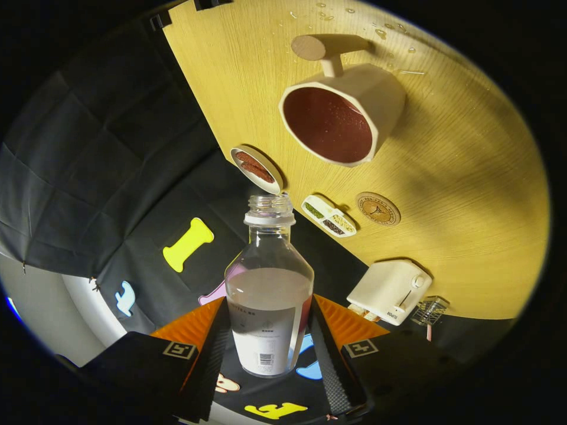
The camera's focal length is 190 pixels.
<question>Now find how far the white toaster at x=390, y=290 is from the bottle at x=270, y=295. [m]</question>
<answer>approx. 0.356 meters</answer>
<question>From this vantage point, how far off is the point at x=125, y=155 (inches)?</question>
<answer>approx. 26.0 inches</answer>
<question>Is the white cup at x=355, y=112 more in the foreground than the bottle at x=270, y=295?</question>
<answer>no</answer>
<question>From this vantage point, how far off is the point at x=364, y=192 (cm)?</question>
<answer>approx. 32.2 centimeters</answer>
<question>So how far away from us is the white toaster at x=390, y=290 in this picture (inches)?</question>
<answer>approx. 13.2 inches</answer>
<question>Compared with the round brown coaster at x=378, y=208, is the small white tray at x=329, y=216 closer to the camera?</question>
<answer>no</answer>
